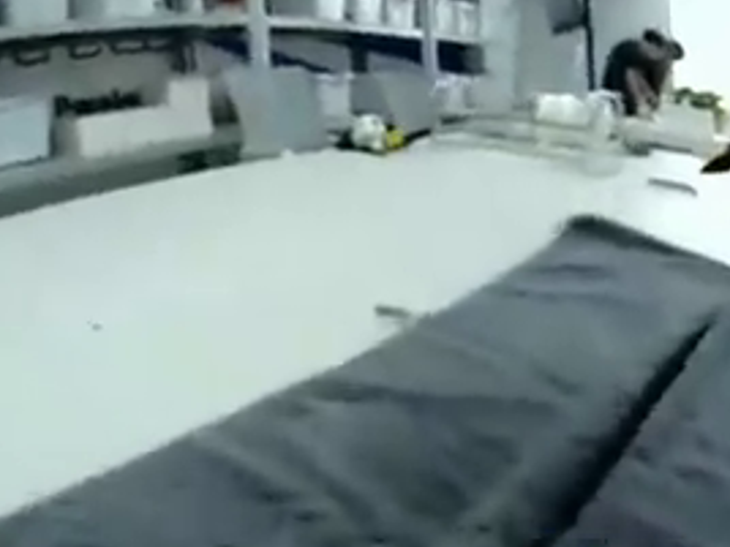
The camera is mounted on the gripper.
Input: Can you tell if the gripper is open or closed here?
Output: No, can't tell
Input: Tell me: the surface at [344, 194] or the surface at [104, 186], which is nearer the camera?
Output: Pretty sure it's the surface at [344, 194].
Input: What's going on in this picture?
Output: A dark grey piece of fabric lies on a big white work surface, with cluttered shelves behind it and a person in dark clothing bending over in the background.
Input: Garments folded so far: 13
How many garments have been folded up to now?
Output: So far, 13 garments have been folded.
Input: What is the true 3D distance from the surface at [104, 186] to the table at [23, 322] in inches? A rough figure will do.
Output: That's roughly 96 in.
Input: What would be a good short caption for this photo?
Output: Dark fabric on a white worktable
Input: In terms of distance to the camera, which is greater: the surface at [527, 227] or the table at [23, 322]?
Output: The more distant is the surface at [527, 227].
